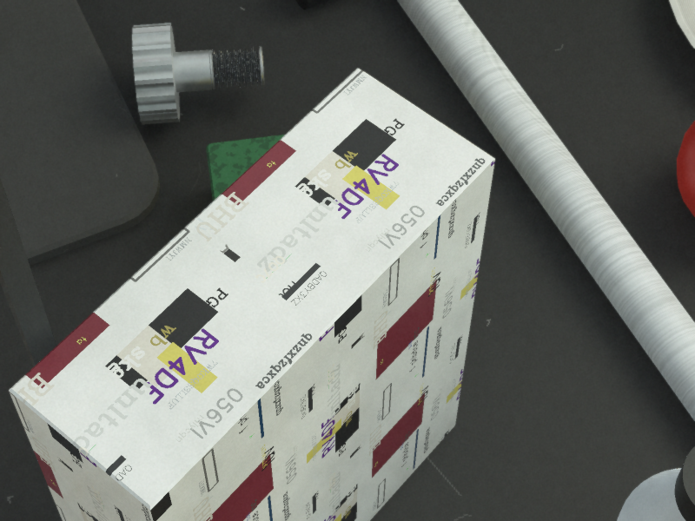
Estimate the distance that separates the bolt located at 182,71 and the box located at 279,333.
~29.9 cm

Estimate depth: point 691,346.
~65.3 cm

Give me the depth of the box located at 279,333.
~45.4 cm

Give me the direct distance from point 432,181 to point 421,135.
~1.9 cm

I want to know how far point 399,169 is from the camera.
~48.6 cm

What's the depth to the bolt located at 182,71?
~72.4 cm

